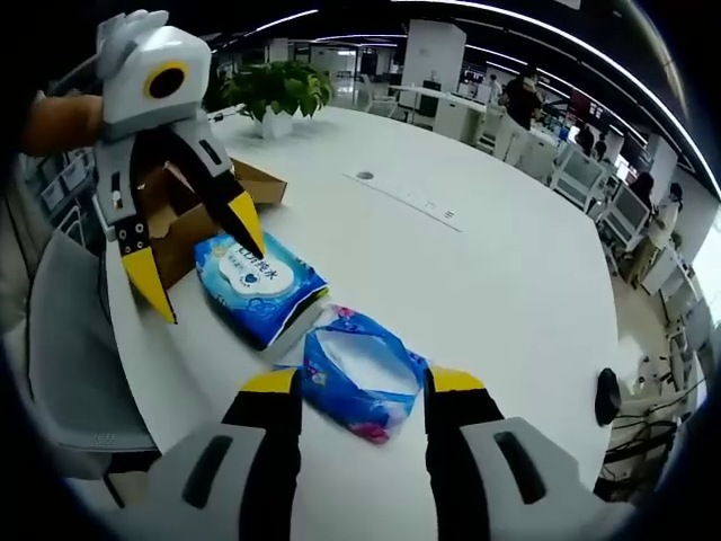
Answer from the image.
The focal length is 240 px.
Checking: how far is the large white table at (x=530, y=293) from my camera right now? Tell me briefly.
Somewhere near 323 mm.
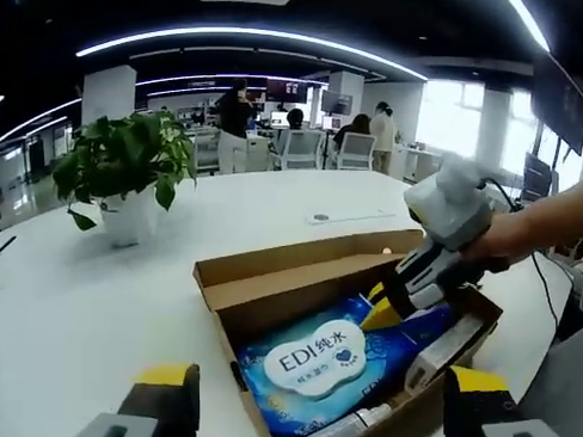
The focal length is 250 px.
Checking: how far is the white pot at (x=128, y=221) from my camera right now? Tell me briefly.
Somewhere near 472 mm.
